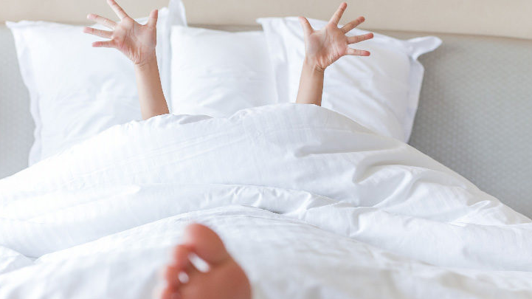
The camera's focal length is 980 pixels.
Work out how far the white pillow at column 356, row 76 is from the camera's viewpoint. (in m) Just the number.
3.5
